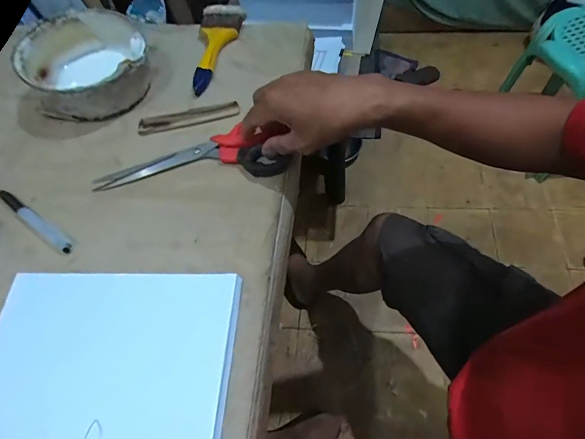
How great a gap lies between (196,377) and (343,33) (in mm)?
789

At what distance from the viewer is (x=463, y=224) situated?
113.0 centimetres

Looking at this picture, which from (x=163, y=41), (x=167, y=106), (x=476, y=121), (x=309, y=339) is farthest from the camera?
(x=309, y=339)

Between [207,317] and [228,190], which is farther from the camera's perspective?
[228,190]

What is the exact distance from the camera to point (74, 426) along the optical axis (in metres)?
0.330

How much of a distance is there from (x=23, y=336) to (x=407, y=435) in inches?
32.94

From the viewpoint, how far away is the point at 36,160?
471 millimetres

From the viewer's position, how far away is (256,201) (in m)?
0.413

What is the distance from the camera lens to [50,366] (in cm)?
35.2

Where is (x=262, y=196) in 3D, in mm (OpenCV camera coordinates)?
(-31, -26, 415)

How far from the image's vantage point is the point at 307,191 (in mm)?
1147

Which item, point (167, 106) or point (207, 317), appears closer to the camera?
point (207, 317)

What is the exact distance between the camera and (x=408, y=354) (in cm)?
97.5

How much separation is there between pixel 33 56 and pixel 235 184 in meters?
0.309

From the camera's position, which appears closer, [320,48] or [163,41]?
[163,41]

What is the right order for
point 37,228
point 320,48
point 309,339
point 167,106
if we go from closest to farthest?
point 37,228, point 167,106, point 320,48, point 309,339

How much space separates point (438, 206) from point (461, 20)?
776mm

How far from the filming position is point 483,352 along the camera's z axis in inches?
17.29

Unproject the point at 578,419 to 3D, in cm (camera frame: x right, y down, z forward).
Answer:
(23.3, 16.2, 29.3)

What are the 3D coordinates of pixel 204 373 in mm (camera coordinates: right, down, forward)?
(-74, 132, 344)

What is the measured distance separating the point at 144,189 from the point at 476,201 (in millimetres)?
1004

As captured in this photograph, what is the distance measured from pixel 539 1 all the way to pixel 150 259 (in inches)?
61.01

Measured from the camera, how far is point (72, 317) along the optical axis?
0.369 meters
